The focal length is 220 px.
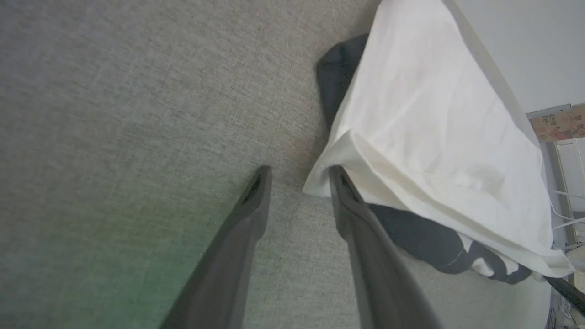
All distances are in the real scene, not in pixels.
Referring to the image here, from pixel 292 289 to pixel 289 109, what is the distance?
10.8 cm

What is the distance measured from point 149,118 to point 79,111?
0.025 meters

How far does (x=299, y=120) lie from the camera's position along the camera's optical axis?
0.142 meters

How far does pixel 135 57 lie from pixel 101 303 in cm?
10.7

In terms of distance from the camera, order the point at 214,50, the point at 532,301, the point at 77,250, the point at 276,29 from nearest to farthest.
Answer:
1. the point at 77,250
2. the point at 214,50
3. the point at 276,29
4. the point at 532,301

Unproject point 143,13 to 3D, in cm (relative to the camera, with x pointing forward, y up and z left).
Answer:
(10.3, 6.7, 6.9)

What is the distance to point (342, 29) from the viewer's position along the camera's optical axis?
0.168 meters

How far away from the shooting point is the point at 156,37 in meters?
0.106

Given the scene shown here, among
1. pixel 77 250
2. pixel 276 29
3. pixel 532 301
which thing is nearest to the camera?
pixel 77 250

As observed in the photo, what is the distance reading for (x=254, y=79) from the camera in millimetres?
129

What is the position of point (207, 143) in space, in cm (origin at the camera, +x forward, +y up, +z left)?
(11.1, 0.6, 4.1)

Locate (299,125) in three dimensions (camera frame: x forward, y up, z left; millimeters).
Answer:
(142, 19, -5)

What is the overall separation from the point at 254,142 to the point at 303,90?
50 mm

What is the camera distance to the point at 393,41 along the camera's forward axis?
164 mm

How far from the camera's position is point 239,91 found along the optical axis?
0.124m

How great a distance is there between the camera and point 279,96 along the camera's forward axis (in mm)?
137

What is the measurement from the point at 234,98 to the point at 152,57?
0.136ft

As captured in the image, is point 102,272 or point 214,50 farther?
point 214,50

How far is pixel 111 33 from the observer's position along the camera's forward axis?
0.096 metres

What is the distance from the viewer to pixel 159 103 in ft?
0.338

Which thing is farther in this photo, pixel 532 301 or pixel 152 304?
pixel 532 301

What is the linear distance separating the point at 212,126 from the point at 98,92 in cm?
4.8

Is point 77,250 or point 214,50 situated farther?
point 214,50
